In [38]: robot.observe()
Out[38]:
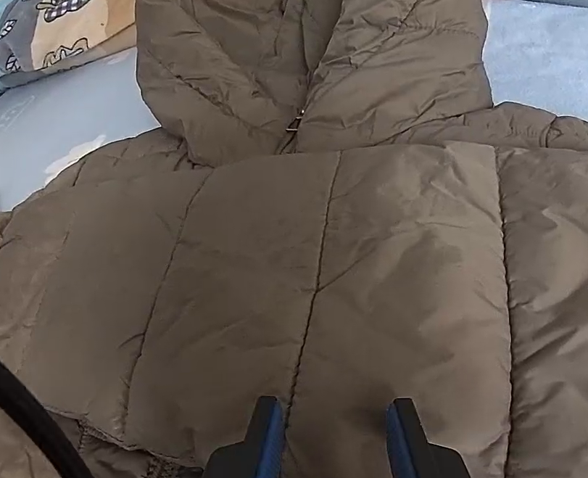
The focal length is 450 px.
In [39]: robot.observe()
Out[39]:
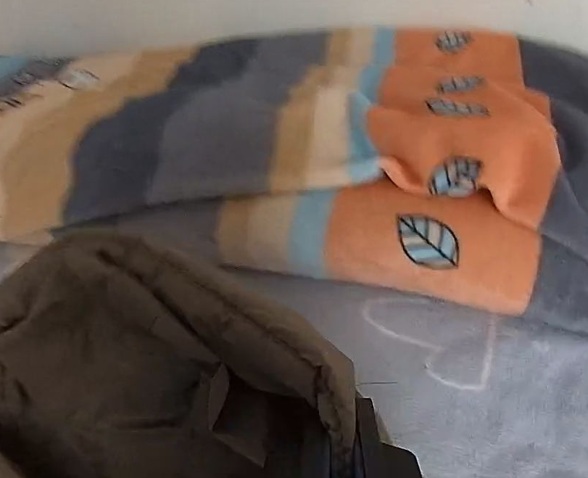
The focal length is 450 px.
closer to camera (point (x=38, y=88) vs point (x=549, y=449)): Point (x=549, y=449).
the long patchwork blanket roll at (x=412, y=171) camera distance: 13.0 in.
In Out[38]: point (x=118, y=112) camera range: 18.8 in.
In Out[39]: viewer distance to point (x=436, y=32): 22.6 in.
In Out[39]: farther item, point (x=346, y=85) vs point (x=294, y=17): Point (x=294, y=17).
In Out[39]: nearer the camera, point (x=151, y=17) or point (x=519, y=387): Point (x=519, y=387).
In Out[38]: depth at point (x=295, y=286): 6.3 in.
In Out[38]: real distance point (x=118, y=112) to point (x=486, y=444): 19.5 in.
